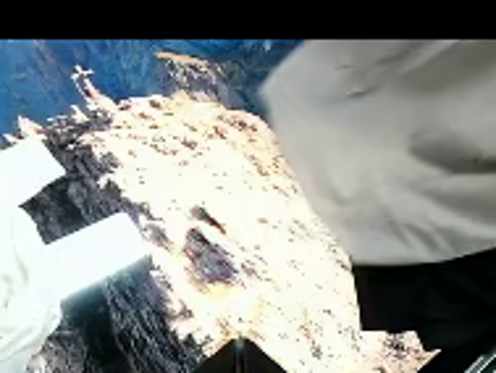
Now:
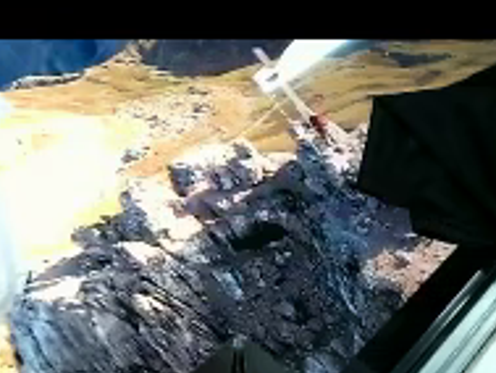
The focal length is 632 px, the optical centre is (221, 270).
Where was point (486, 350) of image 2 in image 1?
out of view
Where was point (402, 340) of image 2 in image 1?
out of view
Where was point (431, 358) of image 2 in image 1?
out of view
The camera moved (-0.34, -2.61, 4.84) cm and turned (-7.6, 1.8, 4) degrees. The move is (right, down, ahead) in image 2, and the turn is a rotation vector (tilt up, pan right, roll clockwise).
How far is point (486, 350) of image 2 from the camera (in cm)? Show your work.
In image 1: out of view, so can't triangulate
Depth by eye ≈ 75.9 cm
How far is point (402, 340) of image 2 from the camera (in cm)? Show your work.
In image 1: out of view, so can't triangulate
Depth by eye ≈ 72.1 cm
